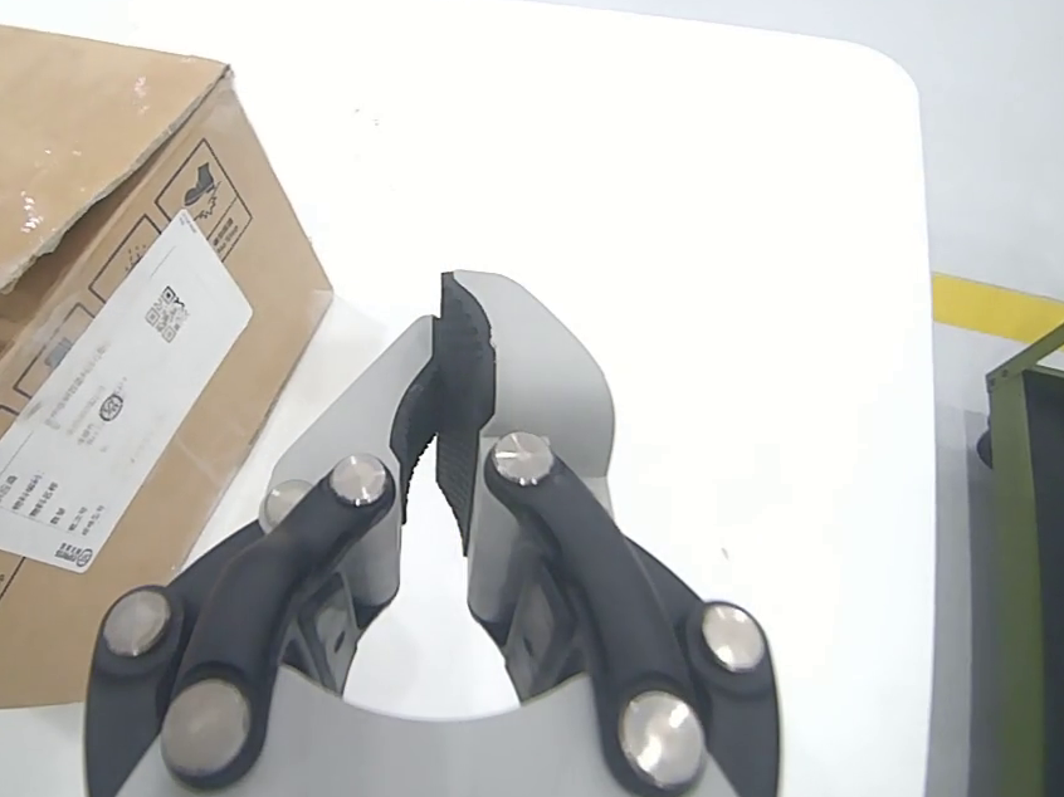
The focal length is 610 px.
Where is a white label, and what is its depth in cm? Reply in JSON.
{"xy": [48, 497], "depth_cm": 20.3}
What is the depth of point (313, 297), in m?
0.328
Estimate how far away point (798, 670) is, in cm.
24.9
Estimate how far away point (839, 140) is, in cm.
38.4
